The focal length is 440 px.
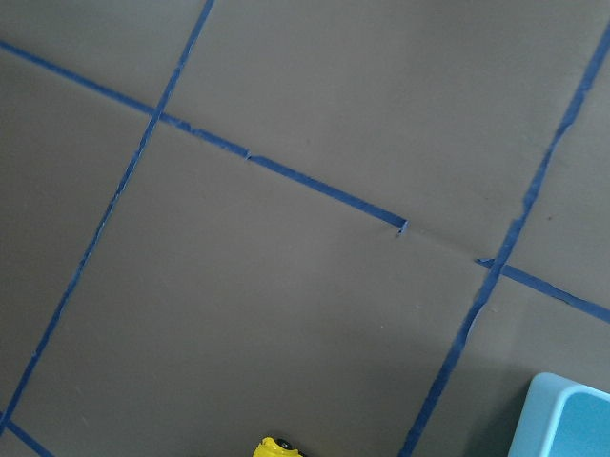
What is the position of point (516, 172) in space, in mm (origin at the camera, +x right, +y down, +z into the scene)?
(189, -49, 397)

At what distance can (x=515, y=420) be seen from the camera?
0.373 metres

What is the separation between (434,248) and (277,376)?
19.5cm

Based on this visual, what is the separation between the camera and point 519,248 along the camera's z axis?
0.388 m

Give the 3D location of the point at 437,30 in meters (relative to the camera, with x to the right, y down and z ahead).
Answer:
(0.129, -0.193, 0.432)

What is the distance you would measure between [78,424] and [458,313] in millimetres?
422

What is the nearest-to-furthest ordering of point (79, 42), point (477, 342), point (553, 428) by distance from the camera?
point (553, 428) < point (477, 342) < point (79, 42)

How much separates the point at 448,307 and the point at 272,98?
27.7cm

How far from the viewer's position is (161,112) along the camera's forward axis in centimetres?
50.6

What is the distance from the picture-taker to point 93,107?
533 millimetres

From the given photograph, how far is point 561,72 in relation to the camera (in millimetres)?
397

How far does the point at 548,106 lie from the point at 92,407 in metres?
0.553

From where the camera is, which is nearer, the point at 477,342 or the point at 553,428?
the point at 553,428

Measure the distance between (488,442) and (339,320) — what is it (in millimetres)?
163

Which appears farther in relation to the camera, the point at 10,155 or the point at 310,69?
the point at 10,155

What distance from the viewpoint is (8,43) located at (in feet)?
1.920

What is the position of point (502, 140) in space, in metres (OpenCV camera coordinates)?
(0.180, -0.079, 0.403)

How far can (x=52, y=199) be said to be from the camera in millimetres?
532

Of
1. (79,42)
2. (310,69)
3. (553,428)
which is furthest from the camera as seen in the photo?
(79,42)

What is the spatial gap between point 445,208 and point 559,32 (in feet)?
0.626

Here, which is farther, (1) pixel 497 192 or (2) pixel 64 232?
(2) pixel 64 232

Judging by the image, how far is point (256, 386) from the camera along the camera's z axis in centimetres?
43.8

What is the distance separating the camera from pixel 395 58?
44.0cm
